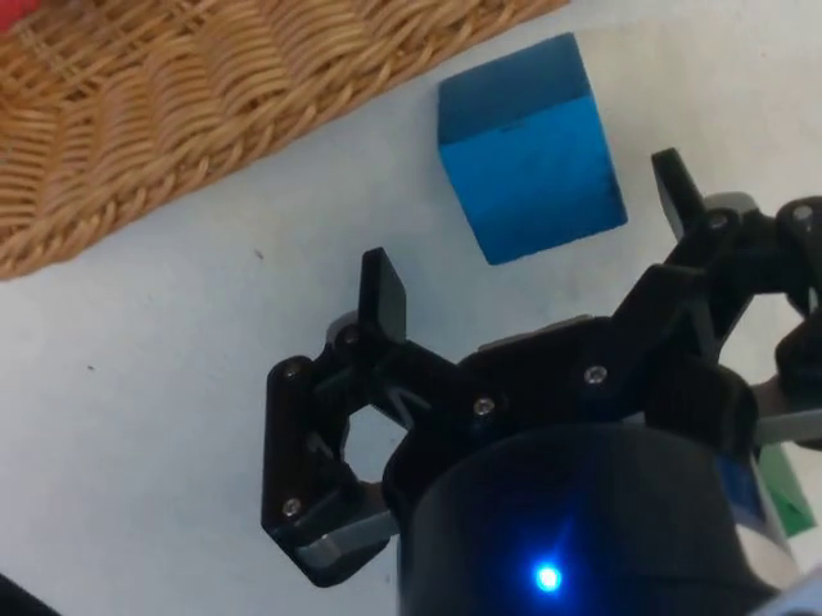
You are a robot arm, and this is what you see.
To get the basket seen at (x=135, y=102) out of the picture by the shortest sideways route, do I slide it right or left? left
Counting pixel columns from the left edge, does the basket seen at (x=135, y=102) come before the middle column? yes
